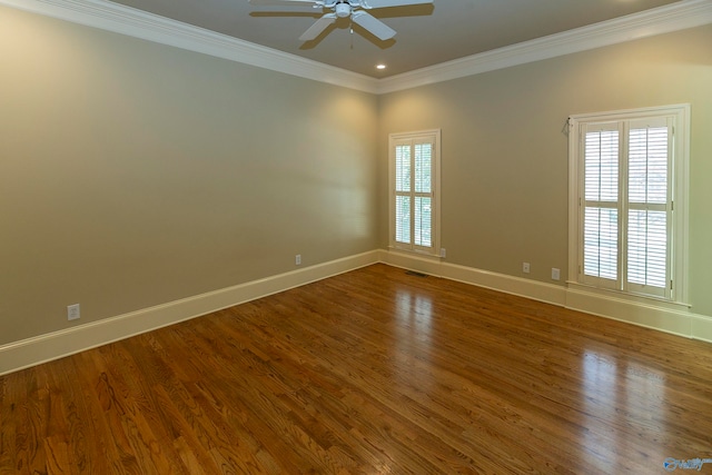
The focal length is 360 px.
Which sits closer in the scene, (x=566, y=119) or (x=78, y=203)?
(x=78, y=203)

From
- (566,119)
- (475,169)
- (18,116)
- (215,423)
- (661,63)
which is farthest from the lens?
(475,169)

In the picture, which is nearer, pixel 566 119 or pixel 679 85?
pixel 679 85

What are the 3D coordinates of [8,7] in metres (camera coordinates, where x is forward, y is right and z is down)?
(2.70, -2.60, -1.72)

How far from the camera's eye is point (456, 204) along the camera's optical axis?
499 cm

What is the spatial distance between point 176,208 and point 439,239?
11.2 feet

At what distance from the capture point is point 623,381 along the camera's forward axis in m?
2.64

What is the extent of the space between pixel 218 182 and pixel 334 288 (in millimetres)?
1956

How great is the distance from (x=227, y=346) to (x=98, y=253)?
1427 mm

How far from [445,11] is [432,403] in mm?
3228

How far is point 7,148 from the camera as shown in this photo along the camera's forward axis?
2764 mm

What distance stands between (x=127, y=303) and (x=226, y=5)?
9.31 ft

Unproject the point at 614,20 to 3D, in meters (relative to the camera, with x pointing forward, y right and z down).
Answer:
(3.43, 2.46, -2.06)

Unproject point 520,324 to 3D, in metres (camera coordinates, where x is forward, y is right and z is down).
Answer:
(3.64, 1.65, 0.87)

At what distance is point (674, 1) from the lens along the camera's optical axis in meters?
3.08

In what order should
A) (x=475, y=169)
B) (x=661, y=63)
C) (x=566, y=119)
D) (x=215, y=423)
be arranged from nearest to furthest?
(x=215, y=423), (x=661, y=63), (x=566, y=119), (x=475, y=169)

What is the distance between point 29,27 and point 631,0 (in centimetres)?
486

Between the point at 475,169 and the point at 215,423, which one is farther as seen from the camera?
the point at 475,169

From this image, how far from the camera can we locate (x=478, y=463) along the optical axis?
1.91 m

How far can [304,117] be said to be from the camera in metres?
4.77

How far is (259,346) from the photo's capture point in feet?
10.6

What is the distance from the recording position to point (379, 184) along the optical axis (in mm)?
5945

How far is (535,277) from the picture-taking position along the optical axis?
14.2ft
